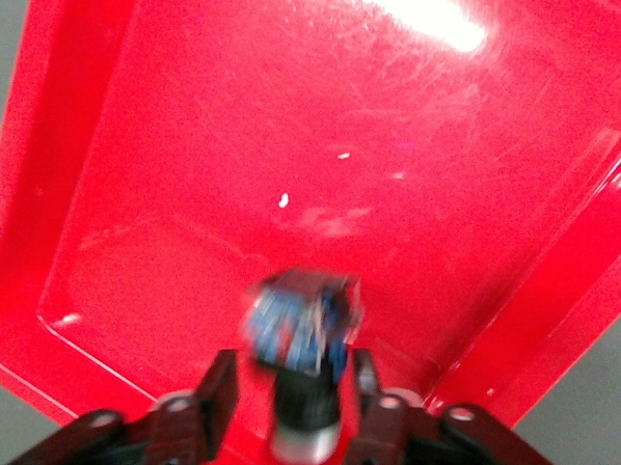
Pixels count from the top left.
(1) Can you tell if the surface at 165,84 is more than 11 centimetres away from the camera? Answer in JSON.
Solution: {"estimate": true}
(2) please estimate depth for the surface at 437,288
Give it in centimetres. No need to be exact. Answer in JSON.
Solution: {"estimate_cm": 19}
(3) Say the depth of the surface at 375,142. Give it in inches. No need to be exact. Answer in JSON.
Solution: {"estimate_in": 7}
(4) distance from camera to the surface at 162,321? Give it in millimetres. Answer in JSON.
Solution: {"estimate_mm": 230}
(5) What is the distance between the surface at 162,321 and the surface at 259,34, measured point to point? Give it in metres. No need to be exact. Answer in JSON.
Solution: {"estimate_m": 0.16}
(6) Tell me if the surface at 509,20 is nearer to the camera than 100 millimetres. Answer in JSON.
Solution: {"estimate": false}
